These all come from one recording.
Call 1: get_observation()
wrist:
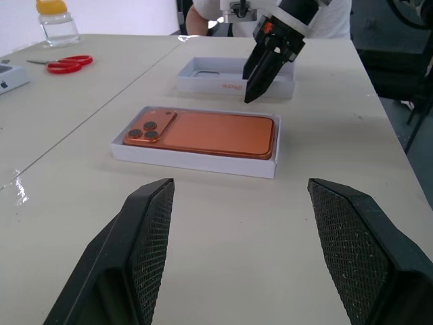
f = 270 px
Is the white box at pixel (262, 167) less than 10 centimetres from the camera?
no

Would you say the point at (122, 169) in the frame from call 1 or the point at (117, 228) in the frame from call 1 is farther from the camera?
the point at (122, 169) in the frame from call 1

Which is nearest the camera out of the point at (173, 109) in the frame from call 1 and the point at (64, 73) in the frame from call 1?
the point at (173, 109) in the frame from call 1

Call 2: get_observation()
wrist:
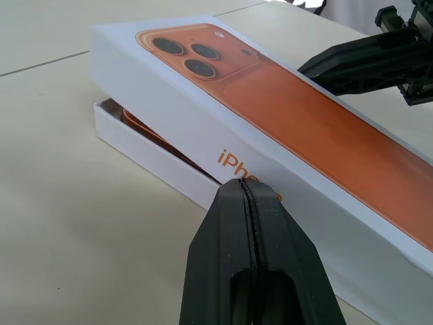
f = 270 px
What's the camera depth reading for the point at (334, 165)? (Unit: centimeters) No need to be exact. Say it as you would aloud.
ten centimetres

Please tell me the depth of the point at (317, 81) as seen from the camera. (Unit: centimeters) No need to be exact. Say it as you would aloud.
seventeen centimetres

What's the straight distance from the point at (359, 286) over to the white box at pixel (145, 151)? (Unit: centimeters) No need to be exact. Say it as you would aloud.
eleven centimetres

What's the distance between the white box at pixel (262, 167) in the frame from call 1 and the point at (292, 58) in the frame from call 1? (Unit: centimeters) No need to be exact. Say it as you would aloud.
seventeen centimetres

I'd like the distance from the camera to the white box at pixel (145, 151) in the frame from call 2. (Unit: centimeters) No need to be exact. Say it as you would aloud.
fourteen centimetres

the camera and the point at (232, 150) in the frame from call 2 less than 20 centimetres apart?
yes

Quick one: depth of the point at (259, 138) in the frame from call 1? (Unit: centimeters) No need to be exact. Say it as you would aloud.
twenty-eight centimetres

